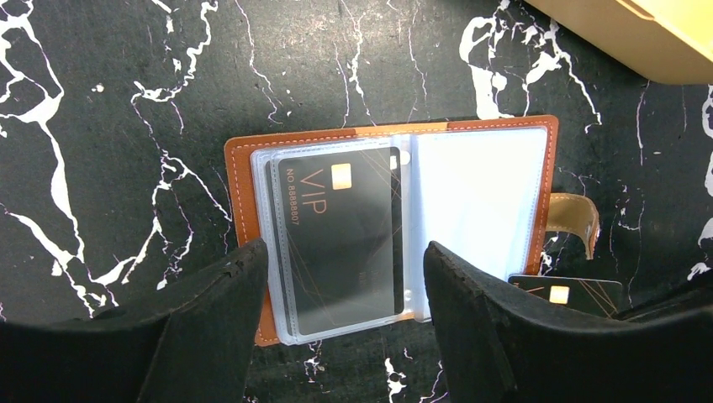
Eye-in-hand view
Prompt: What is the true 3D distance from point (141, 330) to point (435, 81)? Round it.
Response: About 15 cm.

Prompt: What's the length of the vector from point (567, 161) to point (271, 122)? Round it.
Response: They're about 15 cm apart.

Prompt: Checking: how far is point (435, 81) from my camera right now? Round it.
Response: Looks like 17 cm.

